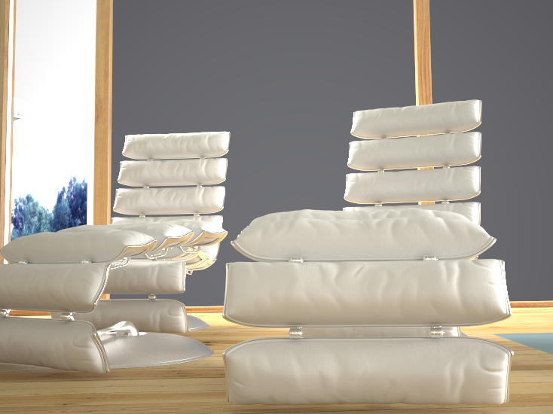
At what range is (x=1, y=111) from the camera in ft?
10.5

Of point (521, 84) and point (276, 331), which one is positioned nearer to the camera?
point (276, 331)

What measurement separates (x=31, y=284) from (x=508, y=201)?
291 centimetres

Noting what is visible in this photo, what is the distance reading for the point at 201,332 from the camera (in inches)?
111

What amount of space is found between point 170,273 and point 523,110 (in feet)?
8.08

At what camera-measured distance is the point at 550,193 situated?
154 inches

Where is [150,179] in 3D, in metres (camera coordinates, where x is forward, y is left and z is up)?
(3.43, 0.64, 0.14)

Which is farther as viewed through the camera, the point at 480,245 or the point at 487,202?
the point at 487,202

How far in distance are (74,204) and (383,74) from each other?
1070 inches

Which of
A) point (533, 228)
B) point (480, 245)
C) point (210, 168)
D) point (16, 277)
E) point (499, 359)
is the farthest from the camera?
point (533, 228)

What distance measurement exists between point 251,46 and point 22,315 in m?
2.01

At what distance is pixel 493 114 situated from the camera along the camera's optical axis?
394 cm

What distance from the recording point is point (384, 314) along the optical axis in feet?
4.27

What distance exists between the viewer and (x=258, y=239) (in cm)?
145

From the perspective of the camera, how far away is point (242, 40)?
3944mm

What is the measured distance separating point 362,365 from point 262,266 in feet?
0.90

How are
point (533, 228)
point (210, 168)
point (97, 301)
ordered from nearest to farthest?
point (97, 301), point (210, 168), point (533, 228)

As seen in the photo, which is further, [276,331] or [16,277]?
[276,331]

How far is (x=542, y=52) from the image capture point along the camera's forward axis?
3980mm

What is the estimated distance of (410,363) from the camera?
1.28 meters

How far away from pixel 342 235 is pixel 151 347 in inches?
34.0

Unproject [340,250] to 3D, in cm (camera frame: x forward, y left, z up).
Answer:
(143, -14, -9)

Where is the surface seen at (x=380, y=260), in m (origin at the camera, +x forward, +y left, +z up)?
(1.42, -0.22, -0.12)
